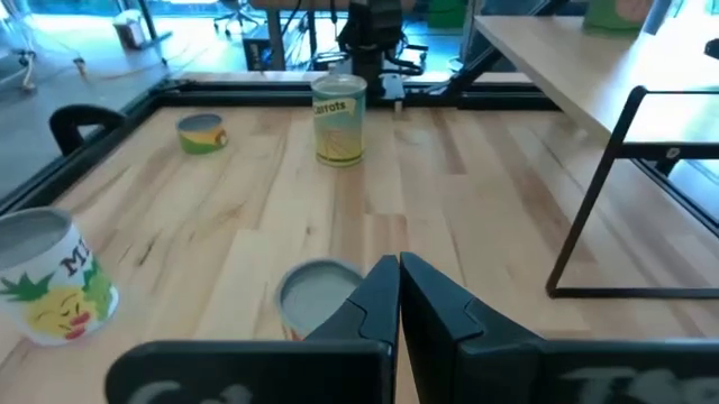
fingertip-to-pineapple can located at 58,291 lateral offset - 9 in to the left.
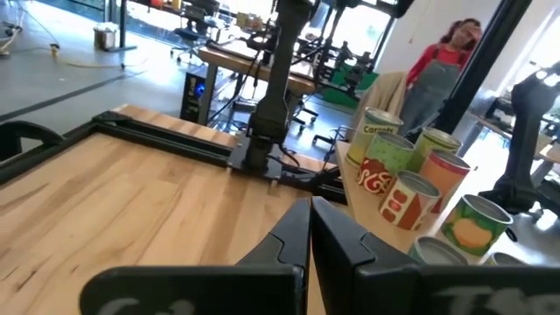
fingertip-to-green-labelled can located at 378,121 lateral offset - 6 in to the right.
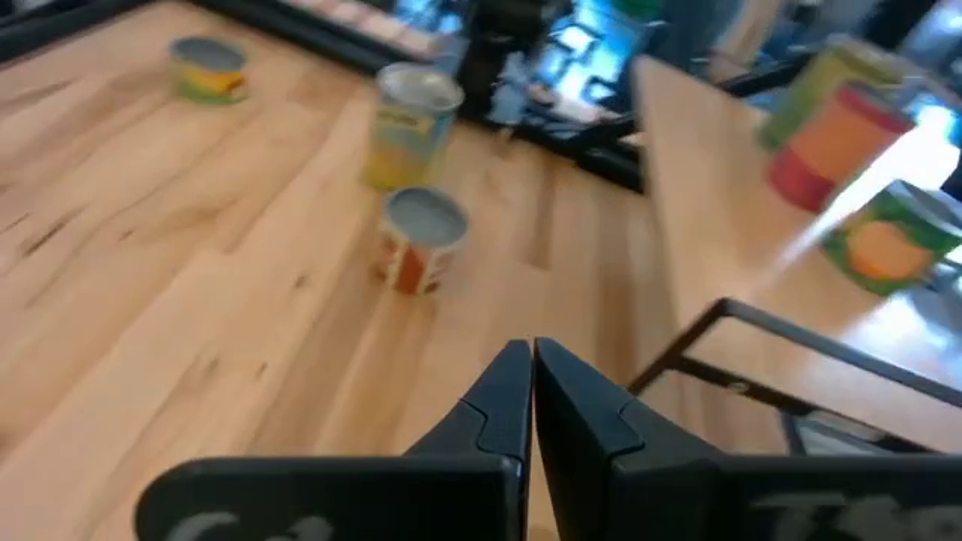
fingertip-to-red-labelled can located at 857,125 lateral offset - 10 in to the right.
